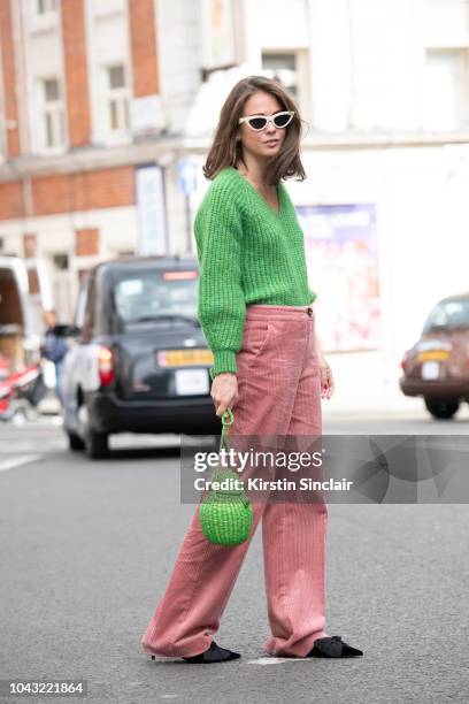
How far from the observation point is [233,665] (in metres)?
5.66

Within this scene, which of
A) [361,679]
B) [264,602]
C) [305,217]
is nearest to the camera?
[361,679]

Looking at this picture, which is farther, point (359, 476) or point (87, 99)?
point (87, 99)

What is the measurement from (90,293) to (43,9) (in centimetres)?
2119

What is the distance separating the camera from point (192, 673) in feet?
18.1

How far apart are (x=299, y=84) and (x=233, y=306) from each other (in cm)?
2868

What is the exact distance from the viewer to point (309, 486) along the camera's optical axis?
5.66 metres

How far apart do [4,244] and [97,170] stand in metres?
3.26

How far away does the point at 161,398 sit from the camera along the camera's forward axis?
15047mm

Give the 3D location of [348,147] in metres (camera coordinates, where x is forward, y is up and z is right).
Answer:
(33.84, 3.82, 2.14)

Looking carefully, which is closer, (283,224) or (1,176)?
(283,224)

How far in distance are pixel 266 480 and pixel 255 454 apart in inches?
3.8

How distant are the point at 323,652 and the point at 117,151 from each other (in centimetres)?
2931

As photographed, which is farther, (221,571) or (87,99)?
(87,99)

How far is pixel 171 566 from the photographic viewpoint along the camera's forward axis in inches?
330

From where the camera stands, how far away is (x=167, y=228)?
3347 cm

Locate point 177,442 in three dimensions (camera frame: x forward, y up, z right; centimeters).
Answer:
(1856, -93, -58)

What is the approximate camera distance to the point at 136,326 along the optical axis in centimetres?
1548

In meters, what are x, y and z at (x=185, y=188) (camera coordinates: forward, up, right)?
(29.53, 2.67, -0.80)

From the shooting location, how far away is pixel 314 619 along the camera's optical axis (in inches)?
221

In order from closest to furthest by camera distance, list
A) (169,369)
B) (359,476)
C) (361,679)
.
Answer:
(361,679), (359,476), (169,369)

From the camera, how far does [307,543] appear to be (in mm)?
5641

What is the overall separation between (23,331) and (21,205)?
353 inches
